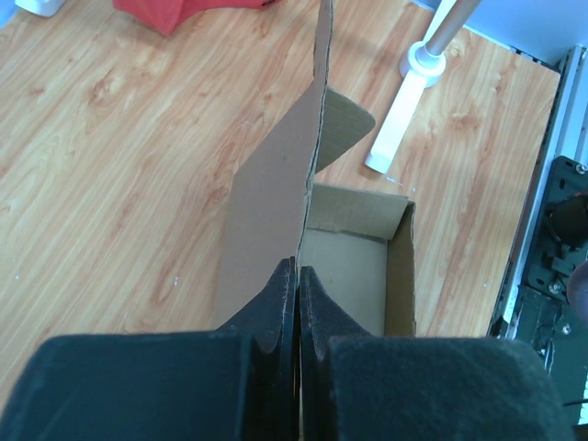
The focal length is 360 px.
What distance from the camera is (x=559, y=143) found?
0.509 m

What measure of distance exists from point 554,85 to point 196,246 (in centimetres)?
57.4

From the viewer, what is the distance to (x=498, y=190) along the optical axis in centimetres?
47.8

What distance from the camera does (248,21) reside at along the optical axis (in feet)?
1.631

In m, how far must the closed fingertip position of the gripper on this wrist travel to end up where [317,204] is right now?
0.245

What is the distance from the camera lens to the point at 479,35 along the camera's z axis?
54.7cm

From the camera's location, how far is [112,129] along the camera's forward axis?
0.430 m

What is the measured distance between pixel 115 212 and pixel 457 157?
1.437 feet

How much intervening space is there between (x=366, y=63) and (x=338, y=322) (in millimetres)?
496

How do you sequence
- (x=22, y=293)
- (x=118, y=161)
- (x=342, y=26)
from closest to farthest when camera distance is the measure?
(x=22, y=293), (x=118, y=161), (x=342, y=26)

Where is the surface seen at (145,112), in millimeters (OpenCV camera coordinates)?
(-191, -138, 441)

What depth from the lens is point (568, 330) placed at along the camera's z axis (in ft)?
1.415

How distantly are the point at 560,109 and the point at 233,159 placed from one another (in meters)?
0.487

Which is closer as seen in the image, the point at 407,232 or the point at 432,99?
the point at 407,232

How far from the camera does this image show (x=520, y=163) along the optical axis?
49.4 centimetres

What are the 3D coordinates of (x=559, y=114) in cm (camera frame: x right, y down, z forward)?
(38.6, -16.2, 52.6)

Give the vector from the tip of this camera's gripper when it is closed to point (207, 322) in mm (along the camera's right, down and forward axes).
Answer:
(-100, 88, 239)

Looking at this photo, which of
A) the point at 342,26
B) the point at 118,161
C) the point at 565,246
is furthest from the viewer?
the point at 342,26

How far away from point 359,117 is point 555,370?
0.397 m

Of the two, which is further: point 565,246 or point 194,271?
point 565,246

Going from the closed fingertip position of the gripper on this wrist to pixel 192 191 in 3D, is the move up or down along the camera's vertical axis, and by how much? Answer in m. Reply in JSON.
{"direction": "up", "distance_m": 0.056}

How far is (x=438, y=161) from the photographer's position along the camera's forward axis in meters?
0.478

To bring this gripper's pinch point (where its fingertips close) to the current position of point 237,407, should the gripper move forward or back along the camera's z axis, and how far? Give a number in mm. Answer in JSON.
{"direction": "back", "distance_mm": 116}

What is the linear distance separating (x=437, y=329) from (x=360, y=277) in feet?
0.362

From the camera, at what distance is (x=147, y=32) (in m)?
0.471

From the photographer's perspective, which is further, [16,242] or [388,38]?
[388,38]

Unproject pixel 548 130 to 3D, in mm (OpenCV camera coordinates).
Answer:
(365, -138, 521)
